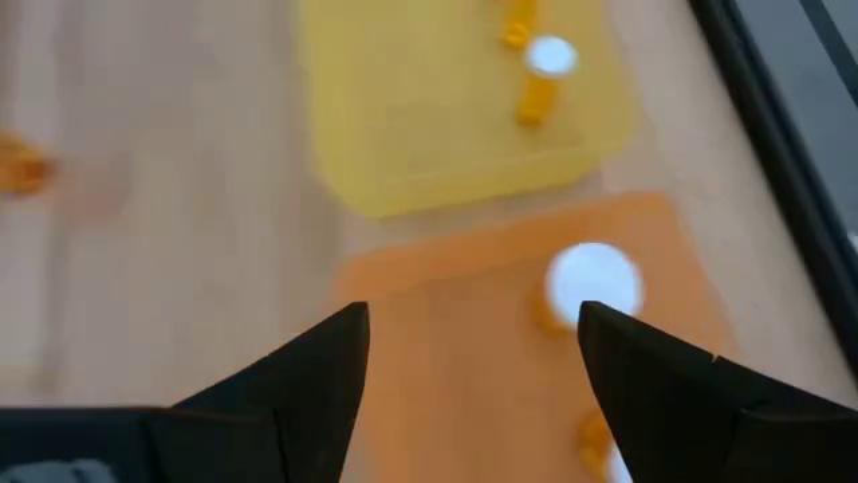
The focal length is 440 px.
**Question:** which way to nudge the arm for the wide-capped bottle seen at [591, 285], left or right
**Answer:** Right.

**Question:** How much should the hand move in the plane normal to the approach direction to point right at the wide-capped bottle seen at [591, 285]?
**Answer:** Right by 6.9 cm, down by 3.9 cm.

